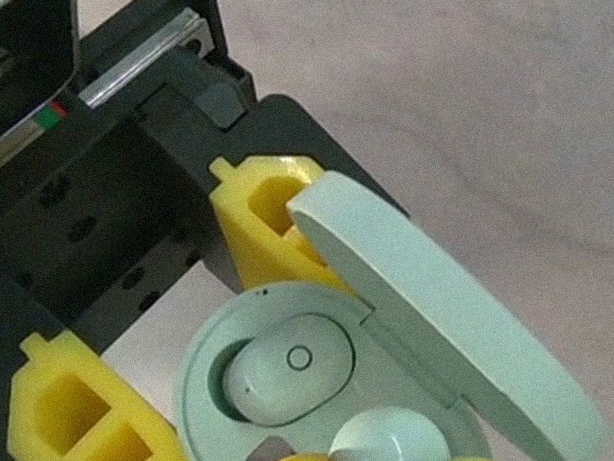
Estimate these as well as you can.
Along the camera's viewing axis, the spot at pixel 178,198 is 0.156 m out.
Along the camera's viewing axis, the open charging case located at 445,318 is 0.093 m out.
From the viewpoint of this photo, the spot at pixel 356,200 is 0.102 m away.
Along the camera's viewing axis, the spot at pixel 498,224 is 0.403 m out.
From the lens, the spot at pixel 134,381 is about 0.401 m away.
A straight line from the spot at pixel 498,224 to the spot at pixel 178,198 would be 0.280 m long.
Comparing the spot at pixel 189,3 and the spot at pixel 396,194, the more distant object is the spot at pixel 396,194.
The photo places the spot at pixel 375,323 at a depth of 0.127 m.
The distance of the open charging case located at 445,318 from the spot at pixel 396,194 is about 0.335 m.
